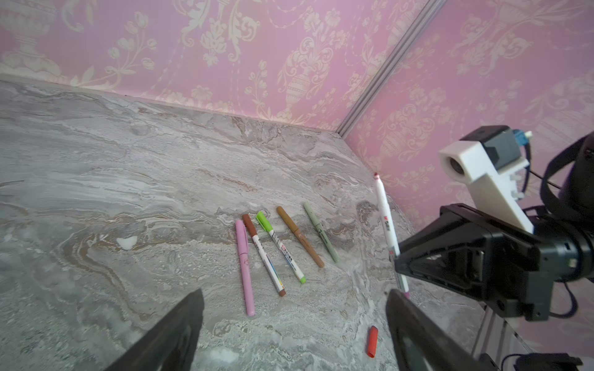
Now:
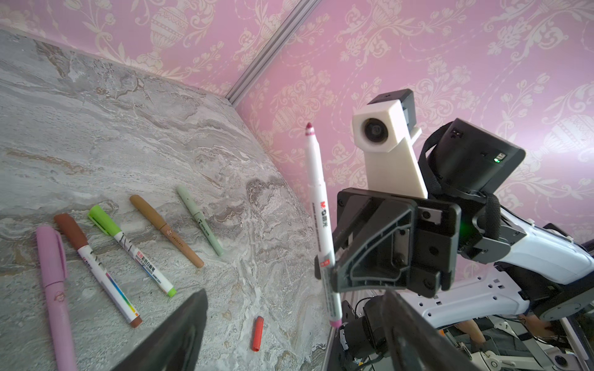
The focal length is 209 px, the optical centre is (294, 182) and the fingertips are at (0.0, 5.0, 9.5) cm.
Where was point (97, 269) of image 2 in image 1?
[262, 250]
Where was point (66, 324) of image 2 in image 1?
[249, 279]
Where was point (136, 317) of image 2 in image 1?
[282, 289]
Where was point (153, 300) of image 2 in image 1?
[291, 282]
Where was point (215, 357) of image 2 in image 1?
[335, 344]
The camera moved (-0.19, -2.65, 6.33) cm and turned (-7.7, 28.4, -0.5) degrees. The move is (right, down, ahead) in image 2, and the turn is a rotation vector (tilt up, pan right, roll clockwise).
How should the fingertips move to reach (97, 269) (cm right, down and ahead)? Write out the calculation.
Same point in image 1: (262, 250)
Lens distortion: small
Corrected for the turn = (262, 250) rotated by (7.7, -28.4, 0.5) degrees = (139, 231)
Shift in x = 139 − 97 = 42 px
Pixels from centre = 139 − 294 = -155 px
Depth = (focal length × move right − pixels from centre × move ahead) ÷ shift = (209 × (-0.19) − (-155) × 6.33) ÷ 42 = (-39.71 − (-981.15)) ÷ 42 = 941.44 ÷ 42 = 22.4 cm
Right of the camera ≈ -21.3 cm
Down from the camera ≈ 8.8 cm
Offset = (right, down, depth) − fingertips = (-21.3, 8.8, 22.4) − (0.0, 5.0, 9.5) = (-21.3, 3.8, 12.9) cm
Between the fingers? no
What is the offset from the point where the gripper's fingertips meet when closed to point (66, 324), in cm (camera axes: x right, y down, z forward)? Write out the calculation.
Same point in image 1: (249, 279)
Lens distortion: small
Corrected for the turn = (249, 279) rotated by (7.7, -28.4, 0.5) degrees = (122, 266)
Shift in y = 266 − 324 = -58 px
Pixels from centre = 266 − 182 = 84 px
Depth = (focal length × move down − pixels from centre × move ahead) ÷ shift = (209 × (-2.65) − 84 × 6.33) ÷ (-58) = (-553.85 − 531.72) ÷ (-58) = -1085.57 ÷ (-58) = 18.7 cm
Right of the camera ≈ -20.6 cm
Down from the camera ≈ 11.9 cm
Offset = (right, down, depth) − fingertips = (-20.6, 11.9, 18.7) − (0.0, 5.0, 9.5) = (-20.6, 6.9, 9.2) cm
Between the fingers? no
